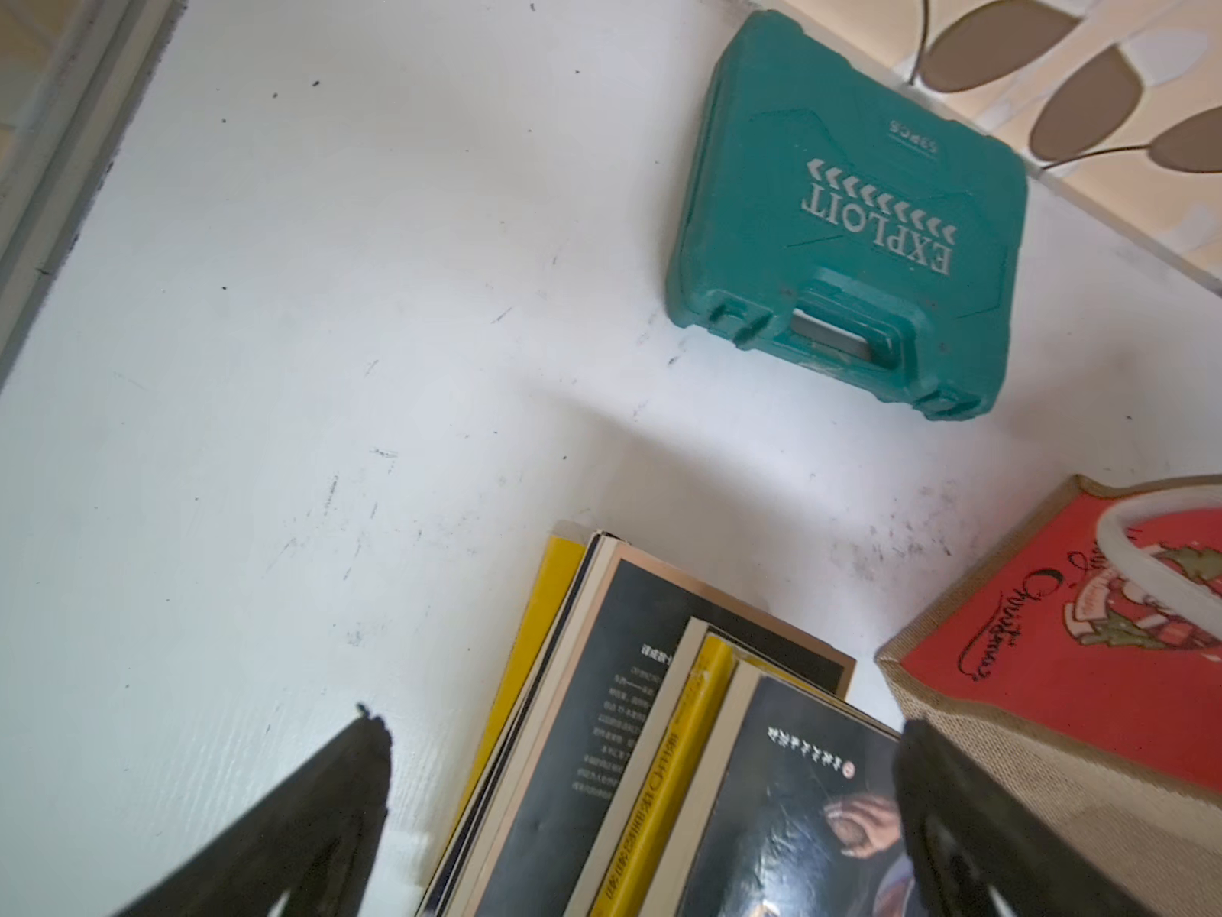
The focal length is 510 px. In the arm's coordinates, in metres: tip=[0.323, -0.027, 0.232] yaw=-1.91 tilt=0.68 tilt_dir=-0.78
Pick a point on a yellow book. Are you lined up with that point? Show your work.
Yellow book: pixel (662, 794)
Going straight down, the gripper lands at: (520, 599)
Gap right in the picture ≈ 0.040 m
Gap up in the picture ≈ -0.055 m
Picture right, in the arm's axes = (cos(yaw), sin(yaw)) = (cos(-1.91), sin(-1.91)) = (-0.333, -0.943)
Picture up, in the arm's axes = (-sin(yaw), cos(yaw)) = (0.943, -0.333)
Move = gap right × picture right + gap up × picture up = 0.040 × (-0.333, -0.943) + (-0.055) × (0.943, -0.333) = (-0.065, -0.019) m
New position = tip + move = (0.323, -0.027) + (-0.065, -0.019) = (0.258, -0.046) m
Length of the move = √((-0.065)² + (-0.019)²) = 0.068 m
Lined up (within 0.02 m)? 0.068 ≥ 0.02, so no
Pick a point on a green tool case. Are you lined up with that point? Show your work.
Green tool case: pixel (855, 208)
Going straight down, the gripper lands at: (520, 599)
Gap right in the picture ≈ 0.197 m
Gap up in the picture ≈ 0.230 m
Picture right, in the arm's axes = (cos(yaw), sin(yaw)) = (cos(-1.91), sin(-1.91)) = (-0.333, -0.943)
Picture up, in the arm's axes = (-sin(yaw), cos(yaw)) = (0.943, -0.333)
Move = gap right × picture right + gap up × picture up = 0.197 × (-0.333, -0.943) + 0.230 × (0.943, -0.333) = (0.151, -0.262) m
New position = tip + move = (0.323, -0.027) + (0.151, -0.262) = (0.474, -0.289) m
Length of the move = √(0.151² + (-0.262)²) = 0.302 m
Lined up (within 0.02 m)? 0.302 ≥ 0.02, so no
